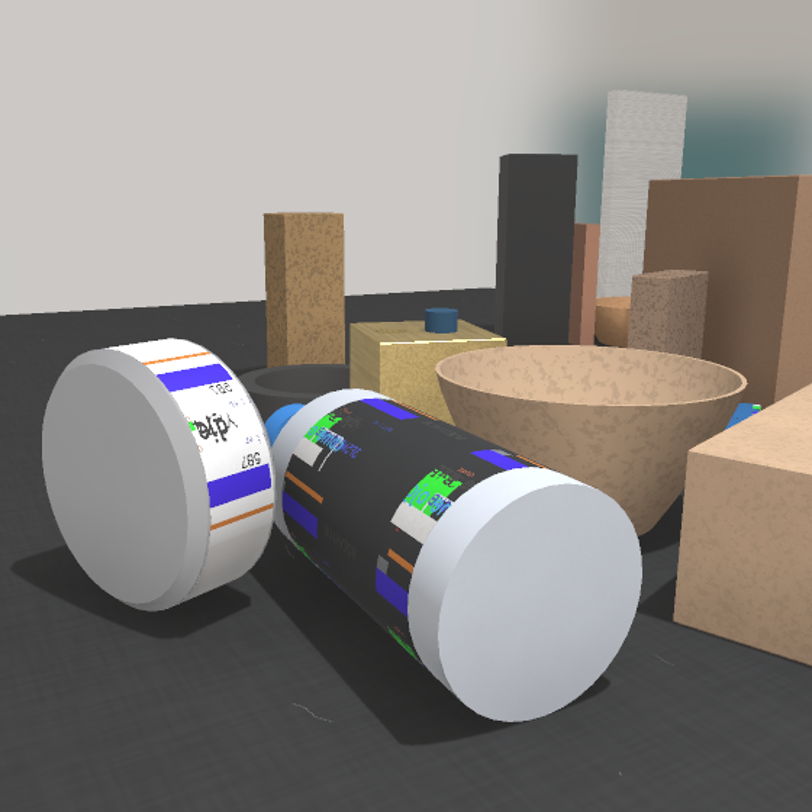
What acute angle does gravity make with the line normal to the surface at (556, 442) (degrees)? ~68 deg.
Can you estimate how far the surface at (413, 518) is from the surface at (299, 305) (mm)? ~381 millimetres.
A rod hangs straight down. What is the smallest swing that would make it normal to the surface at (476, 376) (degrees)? ~69 deg.
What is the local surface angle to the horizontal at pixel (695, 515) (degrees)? ~90 deg.
